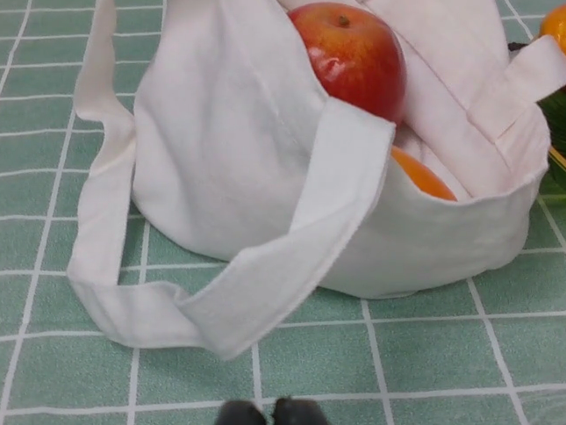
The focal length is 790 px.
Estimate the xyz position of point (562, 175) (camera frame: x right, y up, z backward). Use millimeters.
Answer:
(120, 16, -347)

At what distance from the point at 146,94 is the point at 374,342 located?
0.156m

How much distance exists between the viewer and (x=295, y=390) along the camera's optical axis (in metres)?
0.292

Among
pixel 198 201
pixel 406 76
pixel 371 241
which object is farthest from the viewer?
pixel 406 76

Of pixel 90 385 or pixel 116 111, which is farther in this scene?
pixel 116 111

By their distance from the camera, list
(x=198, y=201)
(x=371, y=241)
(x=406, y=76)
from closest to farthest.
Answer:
(x=371, y=241) → (x=198, y=201) → (x=406, y=76)

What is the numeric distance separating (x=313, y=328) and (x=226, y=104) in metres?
0.095

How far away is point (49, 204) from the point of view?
380 mm

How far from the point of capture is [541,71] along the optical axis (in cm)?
36.5

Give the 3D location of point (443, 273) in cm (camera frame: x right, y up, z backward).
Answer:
(6.2, -2.4, -30.7)

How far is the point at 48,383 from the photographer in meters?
0.294

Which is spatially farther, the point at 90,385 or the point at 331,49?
the point at 331,49

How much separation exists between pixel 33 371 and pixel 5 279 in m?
0.057

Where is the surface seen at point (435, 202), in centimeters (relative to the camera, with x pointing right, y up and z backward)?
(5.0, 0.3, -26.5)

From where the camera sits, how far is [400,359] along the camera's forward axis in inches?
11.98

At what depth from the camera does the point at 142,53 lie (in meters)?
0.507

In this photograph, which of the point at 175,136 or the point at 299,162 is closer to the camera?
the point at 299,162

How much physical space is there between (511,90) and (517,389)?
0.467 feet

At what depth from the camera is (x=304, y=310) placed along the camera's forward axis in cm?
32.4

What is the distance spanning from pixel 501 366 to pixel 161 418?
0.130m

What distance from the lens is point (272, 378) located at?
0.970ft

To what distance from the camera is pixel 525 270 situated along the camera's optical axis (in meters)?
0.344

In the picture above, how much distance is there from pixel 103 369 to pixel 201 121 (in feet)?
0.356
